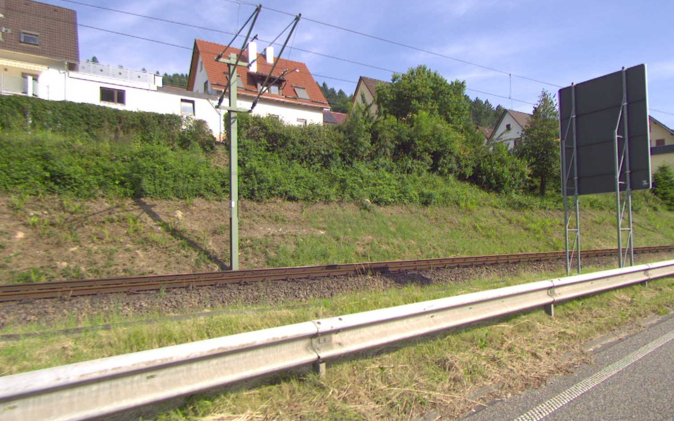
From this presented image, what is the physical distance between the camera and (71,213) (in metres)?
16.4

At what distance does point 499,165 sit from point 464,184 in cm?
318

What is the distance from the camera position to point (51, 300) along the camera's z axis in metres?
8.71

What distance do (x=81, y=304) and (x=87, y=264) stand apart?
660 cm

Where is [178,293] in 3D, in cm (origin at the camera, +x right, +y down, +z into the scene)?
(-339, 172, 938)

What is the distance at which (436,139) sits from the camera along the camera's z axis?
95.0 feet

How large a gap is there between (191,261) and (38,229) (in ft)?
17.4

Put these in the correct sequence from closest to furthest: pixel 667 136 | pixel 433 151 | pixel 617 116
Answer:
pixel 617 116 → pixel 433 151 → pixel 667 136

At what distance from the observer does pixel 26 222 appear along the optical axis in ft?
50.1

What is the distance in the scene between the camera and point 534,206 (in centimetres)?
3165

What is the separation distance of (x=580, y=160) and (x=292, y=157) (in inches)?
617

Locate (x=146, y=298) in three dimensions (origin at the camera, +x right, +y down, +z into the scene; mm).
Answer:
(-3928, 1754, 9045)

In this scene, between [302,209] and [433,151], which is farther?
[433,151]

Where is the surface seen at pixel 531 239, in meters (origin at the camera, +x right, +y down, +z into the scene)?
(11.67, 1.64, 26.67)

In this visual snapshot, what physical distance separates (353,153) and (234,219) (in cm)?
1124

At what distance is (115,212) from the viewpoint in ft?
56.3

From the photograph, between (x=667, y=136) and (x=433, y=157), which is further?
(x=667, y=136)

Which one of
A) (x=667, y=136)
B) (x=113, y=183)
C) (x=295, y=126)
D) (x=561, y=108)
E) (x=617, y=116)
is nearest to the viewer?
(x=617, y=116)

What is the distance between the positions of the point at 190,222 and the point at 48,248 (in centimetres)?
508

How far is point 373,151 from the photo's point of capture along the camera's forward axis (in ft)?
89.9

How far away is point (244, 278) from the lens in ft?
36.4

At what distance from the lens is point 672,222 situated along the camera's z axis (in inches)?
1527

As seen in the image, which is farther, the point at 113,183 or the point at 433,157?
the point at 433,157
